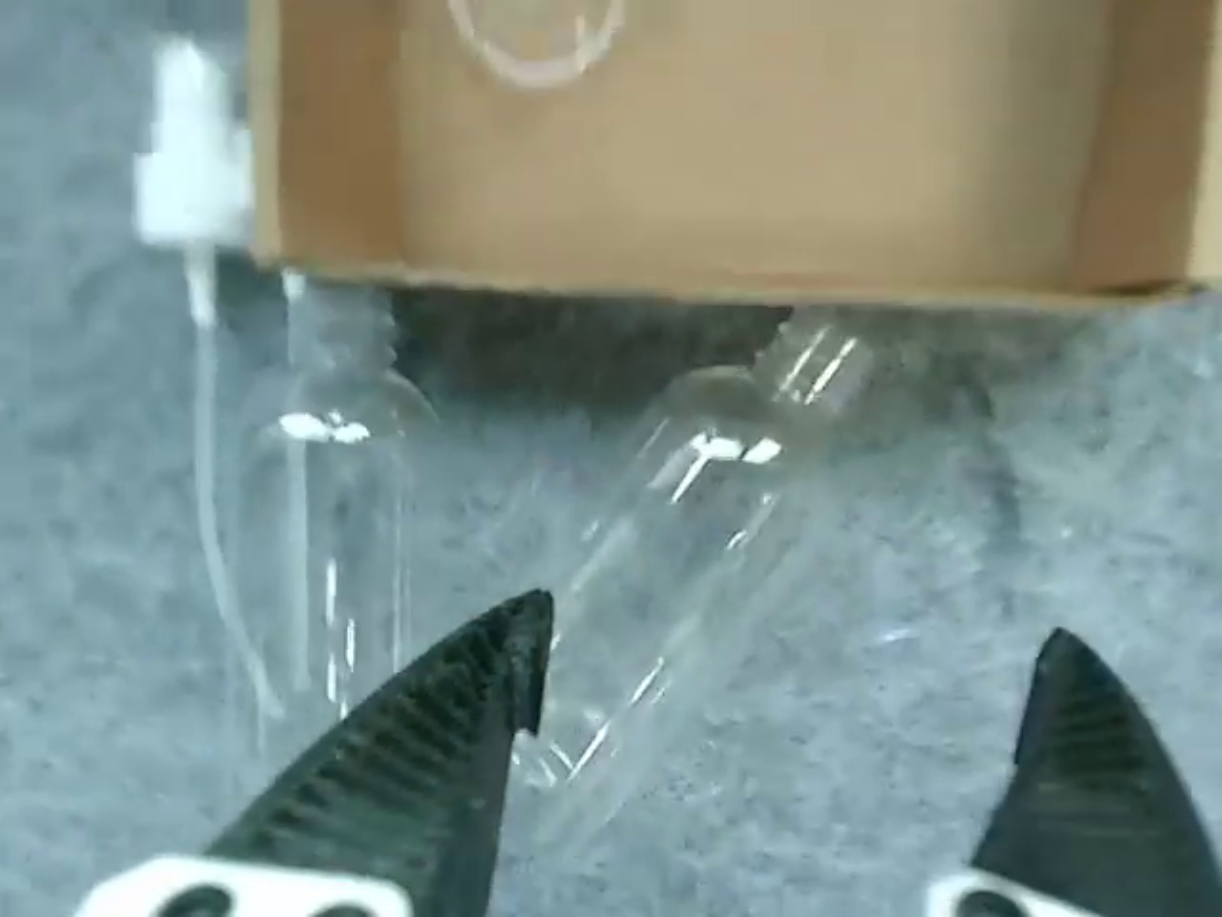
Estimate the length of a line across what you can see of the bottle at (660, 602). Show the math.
Actual span ≈ 13.2 cm
Opposite edges: (534, 847), (809, 314)
Span in the image = √((809 - 534)² + (847 - 314)²) = 600 px
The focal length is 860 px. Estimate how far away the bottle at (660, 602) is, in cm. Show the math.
Distance from the camera = focal length × actual span / span in the image = 860 × 13.2 / 600 = 18.9 cm
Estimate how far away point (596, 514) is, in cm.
18.4
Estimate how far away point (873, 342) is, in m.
0.169
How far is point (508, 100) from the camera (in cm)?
17.8
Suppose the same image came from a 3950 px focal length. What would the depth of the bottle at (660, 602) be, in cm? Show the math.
Distance from the camera = focal length × actual span / span in the image = 3950 × 13.2 / 600 = 86.9 cm
